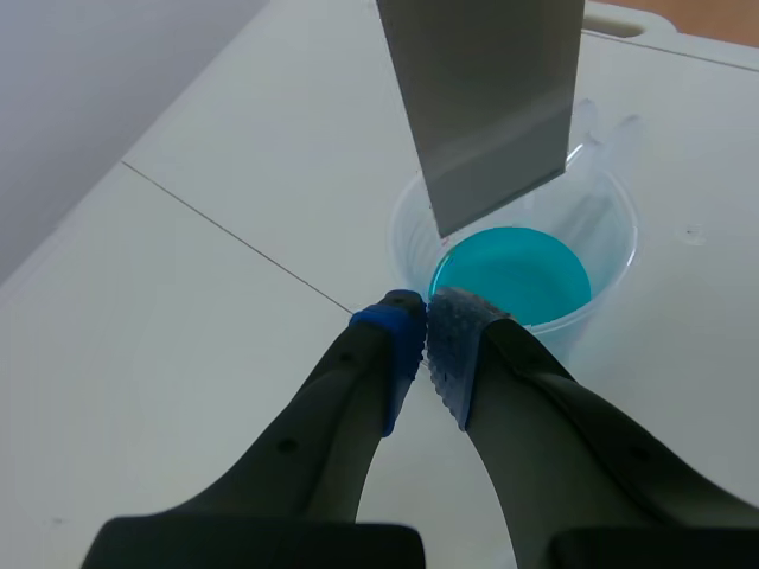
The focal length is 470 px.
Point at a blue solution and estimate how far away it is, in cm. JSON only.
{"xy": [520, 269], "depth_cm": 24.6}
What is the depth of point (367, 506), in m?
0.234
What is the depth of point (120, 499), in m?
0.272
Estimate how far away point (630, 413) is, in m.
0.218
